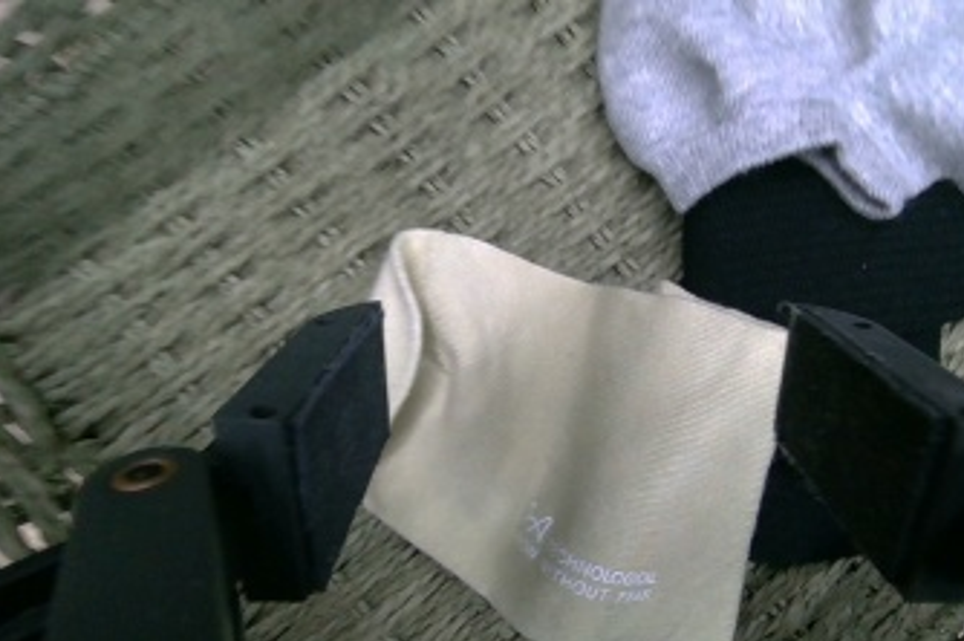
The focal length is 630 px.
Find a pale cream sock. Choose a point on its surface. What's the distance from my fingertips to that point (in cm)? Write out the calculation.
Where the fingertips would meet: at (598, 357), depth ≈ 11.2 cm
Pale cream sock: at (575, 466), depth ≈ 14.0 cm
Ahead = object depth − fingertip depth = 14.0 − 11.2 = 2.8 cm
Right of the fingertips ≈ -0.2 cm
Down from the fingertips ≈ 2.5 cm
Total distance = √(ahead² + right² + down²) = √(2.8² + (-0.2)² + 2.5²) = 3.8 cm
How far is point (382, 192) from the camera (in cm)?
15.8
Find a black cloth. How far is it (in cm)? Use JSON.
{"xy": [913, 269], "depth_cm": 15.1}
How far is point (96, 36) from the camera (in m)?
0.15
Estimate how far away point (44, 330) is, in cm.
15.2
